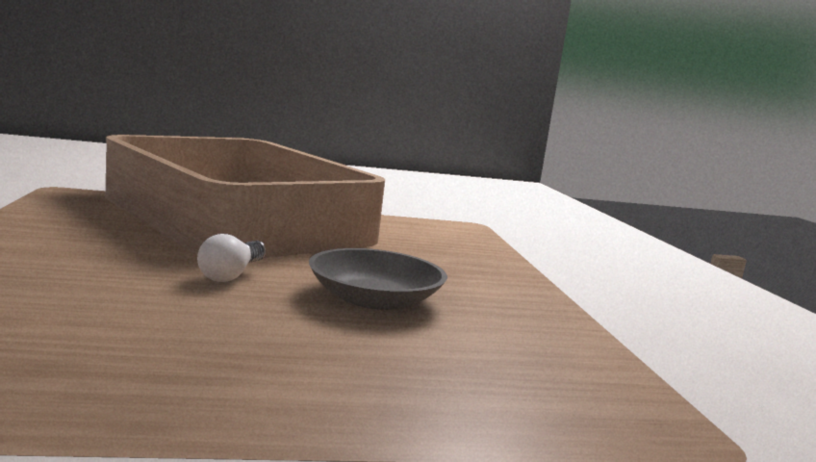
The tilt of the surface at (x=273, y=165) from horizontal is 90°.
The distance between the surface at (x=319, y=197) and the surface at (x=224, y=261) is 10.0 centimeters.
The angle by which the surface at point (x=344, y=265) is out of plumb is 43°.
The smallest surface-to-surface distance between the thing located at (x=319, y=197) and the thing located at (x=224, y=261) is 1.8 centimeters.
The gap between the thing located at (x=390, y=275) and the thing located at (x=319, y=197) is 4.8 centimeters.
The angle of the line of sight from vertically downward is 77°.
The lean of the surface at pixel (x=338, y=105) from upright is 0°.
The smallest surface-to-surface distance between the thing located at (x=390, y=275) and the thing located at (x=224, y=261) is 3.0 centimeters.
